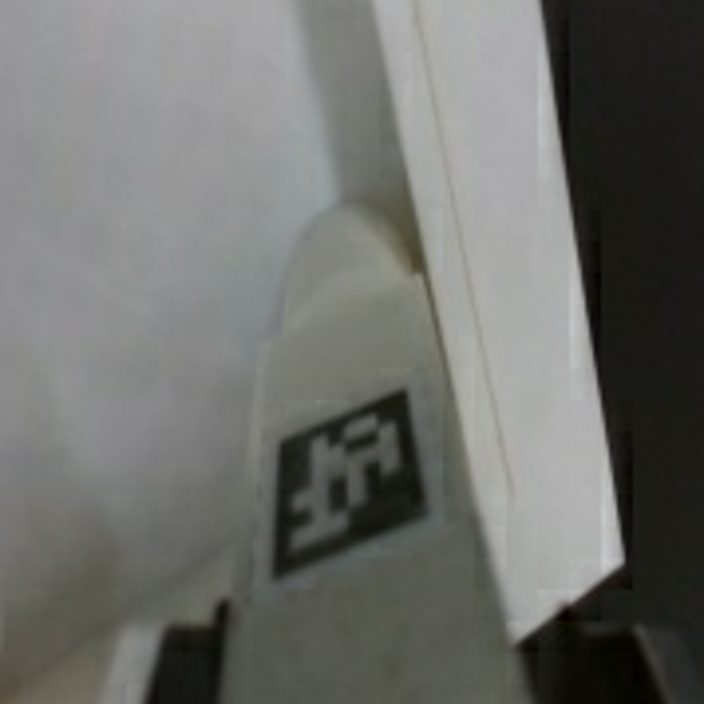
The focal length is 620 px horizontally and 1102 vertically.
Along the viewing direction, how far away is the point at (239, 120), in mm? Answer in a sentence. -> From the lens, the point at (239, 120) is about 139 mm away.
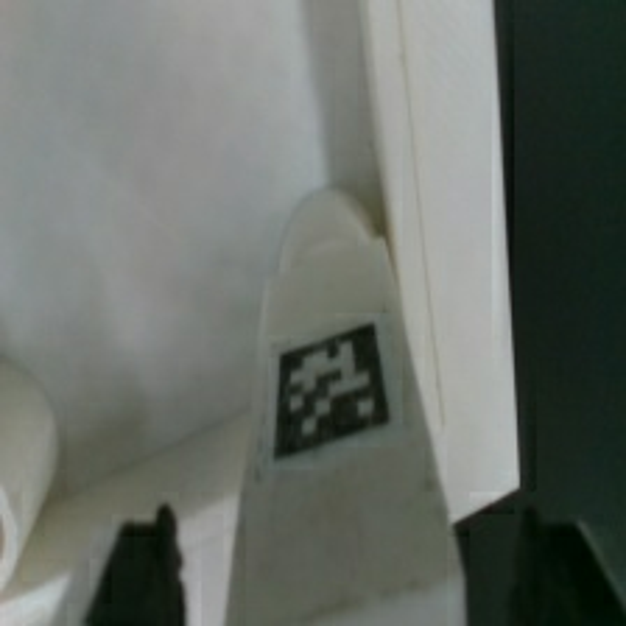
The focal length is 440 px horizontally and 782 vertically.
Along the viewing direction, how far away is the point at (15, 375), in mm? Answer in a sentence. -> From the lens, the point at (15, 375) is about 144 mm away.
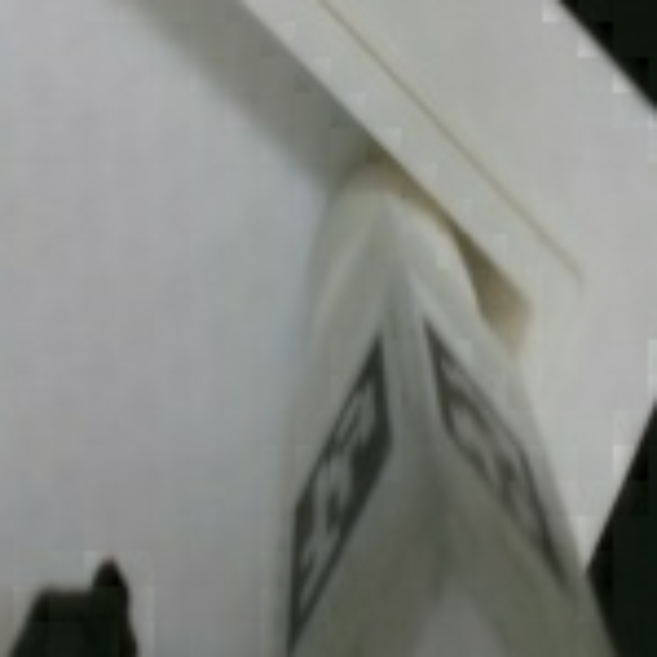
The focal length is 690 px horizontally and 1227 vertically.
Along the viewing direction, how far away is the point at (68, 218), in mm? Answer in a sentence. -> From the lens, the point at (68, 218) is about 151 mm away.
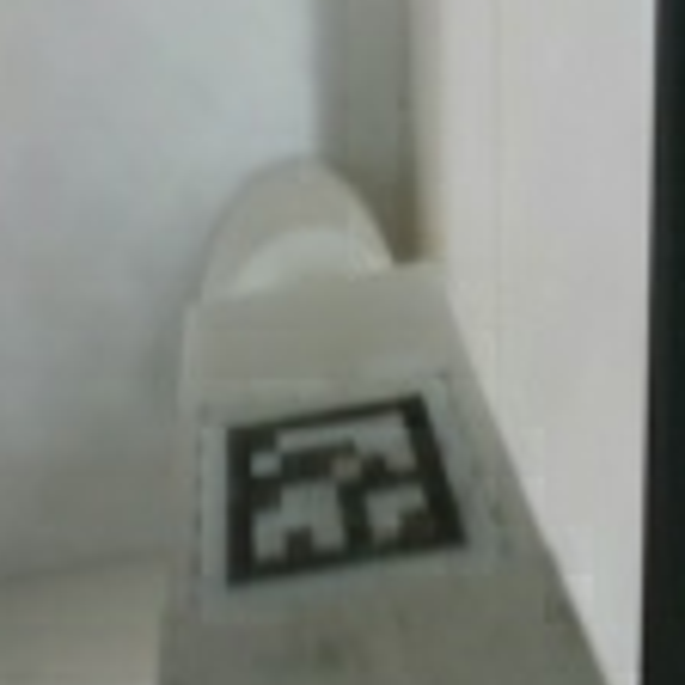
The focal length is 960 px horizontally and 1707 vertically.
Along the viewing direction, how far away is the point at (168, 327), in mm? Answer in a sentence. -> From the lens, the point at (168, 327) is about 154 mm away.
